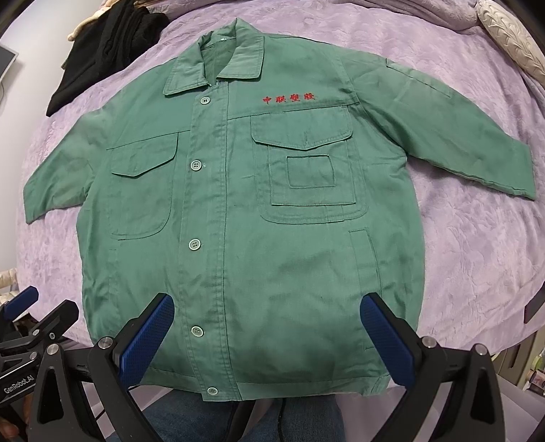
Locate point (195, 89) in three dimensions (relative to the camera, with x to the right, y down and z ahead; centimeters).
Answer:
(-12.1, -21.4, 29.5)

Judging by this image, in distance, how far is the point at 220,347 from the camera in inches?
9.03

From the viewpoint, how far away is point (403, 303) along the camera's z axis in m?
0.205

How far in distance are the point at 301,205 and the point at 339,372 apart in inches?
8.26

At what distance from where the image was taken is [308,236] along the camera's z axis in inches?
9.58

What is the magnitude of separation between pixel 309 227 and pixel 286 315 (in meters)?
0.101

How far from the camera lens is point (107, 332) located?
24.9 cm

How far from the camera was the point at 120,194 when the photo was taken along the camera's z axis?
0.289 meters

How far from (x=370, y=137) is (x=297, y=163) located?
104 millimetres

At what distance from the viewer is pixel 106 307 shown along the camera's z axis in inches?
10.10

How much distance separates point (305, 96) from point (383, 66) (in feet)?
0.509

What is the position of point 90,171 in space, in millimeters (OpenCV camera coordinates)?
(-344, -102, 309)

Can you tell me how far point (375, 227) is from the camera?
23.3 cm

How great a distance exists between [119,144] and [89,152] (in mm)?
100

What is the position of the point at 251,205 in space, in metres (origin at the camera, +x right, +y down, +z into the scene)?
(-0.024, -0.018, 0.260)

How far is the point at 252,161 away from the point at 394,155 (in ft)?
0.604

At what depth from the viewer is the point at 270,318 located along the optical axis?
227 mm

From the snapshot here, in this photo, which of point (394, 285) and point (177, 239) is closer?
point (394, 285)

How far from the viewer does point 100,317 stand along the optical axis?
253mm

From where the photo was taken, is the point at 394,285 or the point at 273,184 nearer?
the point at 394,285
